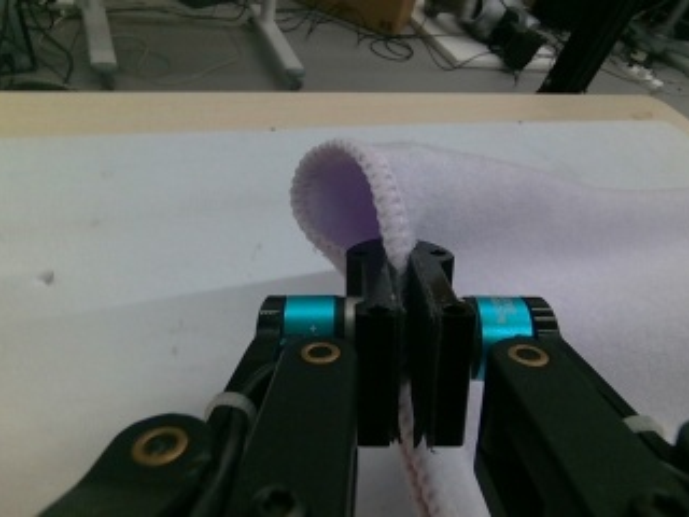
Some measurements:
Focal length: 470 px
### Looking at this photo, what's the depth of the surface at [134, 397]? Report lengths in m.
0.158 m.

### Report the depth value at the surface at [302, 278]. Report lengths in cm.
21.0 cm.

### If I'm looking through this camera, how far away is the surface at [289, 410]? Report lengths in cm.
6.0 cm.

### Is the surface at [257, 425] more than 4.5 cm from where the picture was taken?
Yes.

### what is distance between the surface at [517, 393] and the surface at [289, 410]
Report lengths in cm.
3.1 cm.

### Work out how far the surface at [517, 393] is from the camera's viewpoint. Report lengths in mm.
63 mm.

